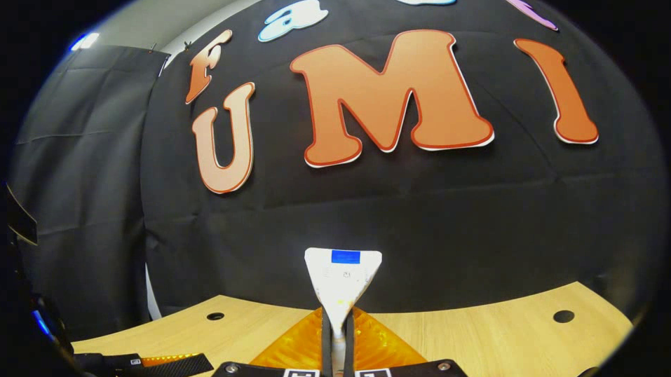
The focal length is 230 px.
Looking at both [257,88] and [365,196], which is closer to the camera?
[365,196]

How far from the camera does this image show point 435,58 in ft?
1.053

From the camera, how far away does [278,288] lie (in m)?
0.502

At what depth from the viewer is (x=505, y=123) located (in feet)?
0.958

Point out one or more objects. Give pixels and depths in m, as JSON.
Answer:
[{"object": "tube", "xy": [343, 276], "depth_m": 0.130}]

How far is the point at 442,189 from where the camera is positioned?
1.166 ft

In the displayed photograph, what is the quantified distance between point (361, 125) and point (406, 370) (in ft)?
1.293

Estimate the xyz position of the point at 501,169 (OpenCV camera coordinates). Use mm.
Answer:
(284, -47, 308)

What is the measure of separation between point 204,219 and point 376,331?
0.637 m

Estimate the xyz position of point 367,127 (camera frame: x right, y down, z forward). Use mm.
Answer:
(56, -125, 386)

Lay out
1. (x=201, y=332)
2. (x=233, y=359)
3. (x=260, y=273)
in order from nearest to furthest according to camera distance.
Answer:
(x=233, y=359), (x=201, y=332), (x=260, y=273)

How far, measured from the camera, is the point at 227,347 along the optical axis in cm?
30.3

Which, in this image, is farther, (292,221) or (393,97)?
(292,221)

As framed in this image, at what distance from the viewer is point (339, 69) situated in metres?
0.391

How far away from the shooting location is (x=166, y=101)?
0.644 m

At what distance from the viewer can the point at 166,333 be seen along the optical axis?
311 mm

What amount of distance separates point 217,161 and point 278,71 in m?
0.308

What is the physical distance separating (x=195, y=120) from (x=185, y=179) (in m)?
0.218
